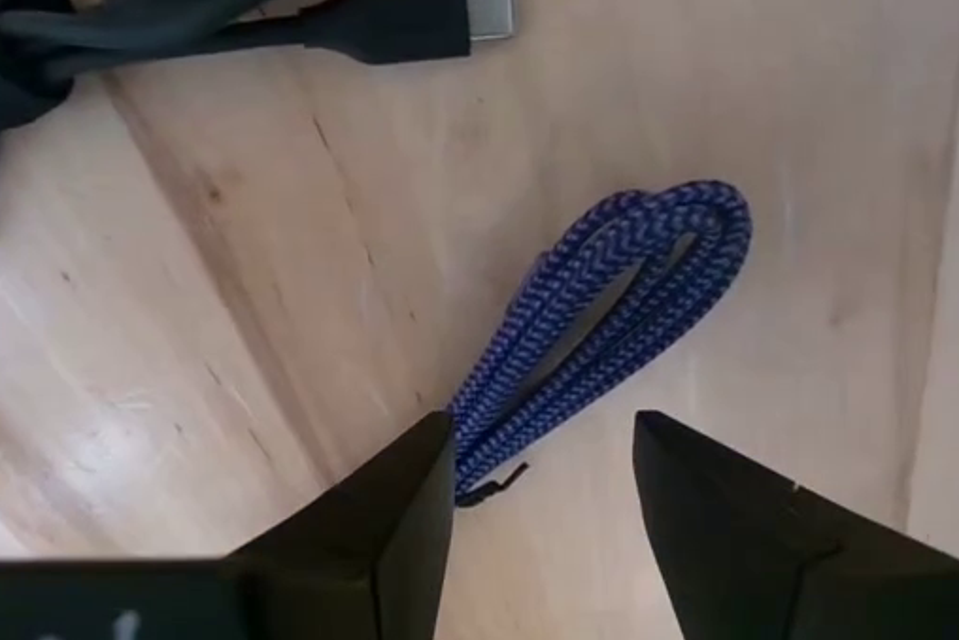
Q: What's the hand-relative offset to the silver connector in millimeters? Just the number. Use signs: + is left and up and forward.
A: [+11, +68, +11]
